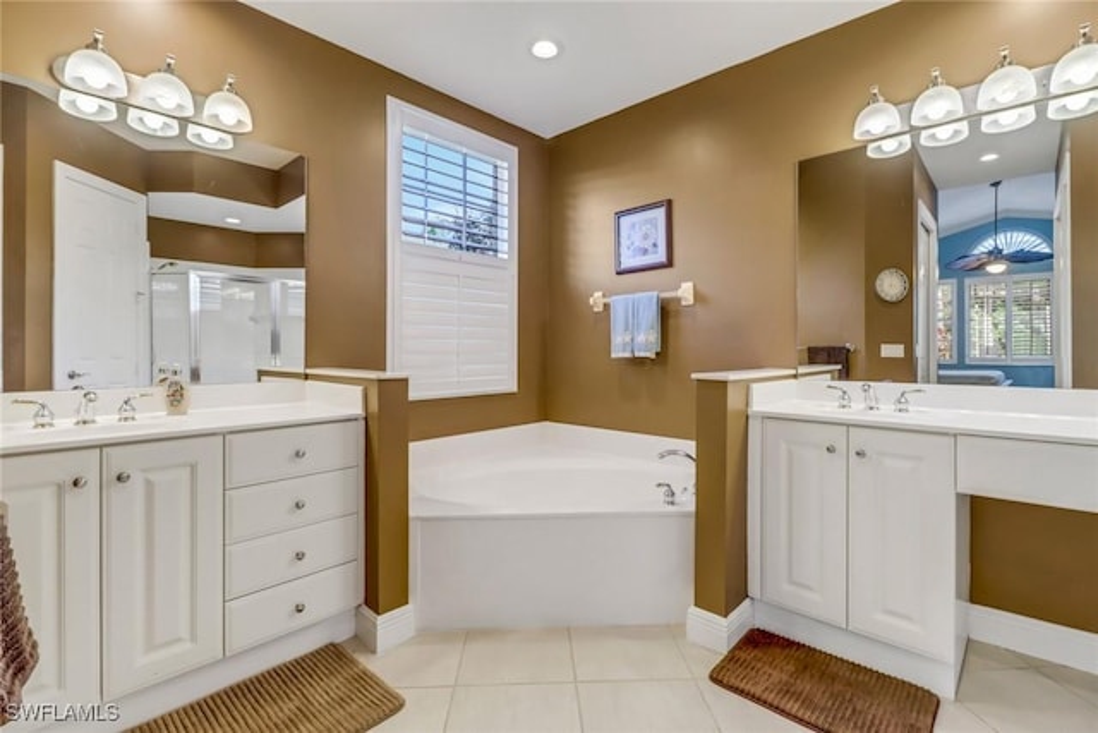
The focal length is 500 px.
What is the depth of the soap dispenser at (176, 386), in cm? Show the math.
Opposite edges: (176, 364), (177, 415)
Physical size ≈ 19.5 cm
Size in pixels = sqrt((177 - 176)^2 + (415 - 364)^2) = 51 px
Distance = focal length * physical size / size in pixels = 500 * 19.5 / 51 = 191.2 cm
